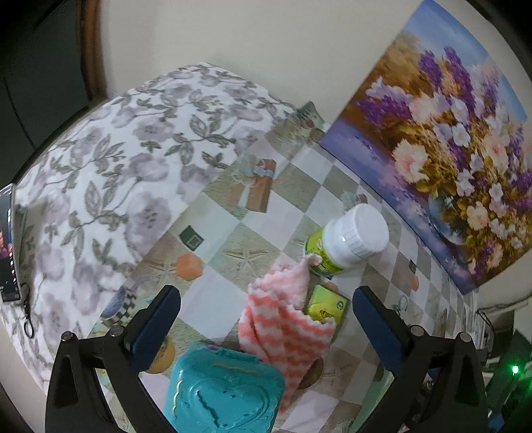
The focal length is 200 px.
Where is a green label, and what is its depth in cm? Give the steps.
Location: (328, 268)
Edge pixels: (310, 235), (330, 275)
Span in pixels = sqrt((330 - 310)^2 + (275 - 235)^2) = 45 px
Physical span: about 5.3 cm
Distance = focal length * physical span / span in pixels = 200 * 5.3 / 45 = 23.6 cm
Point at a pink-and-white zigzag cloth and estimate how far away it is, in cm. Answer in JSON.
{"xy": [276, 331], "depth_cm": 17.1}
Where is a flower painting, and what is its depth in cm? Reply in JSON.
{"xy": [420, 107], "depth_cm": 21.3}
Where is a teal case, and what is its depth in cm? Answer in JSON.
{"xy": [220, 390], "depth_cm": 10.2}
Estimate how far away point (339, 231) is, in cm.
18.7
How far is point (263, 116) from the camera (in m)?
0.34
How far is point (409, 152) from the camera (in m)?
0.27
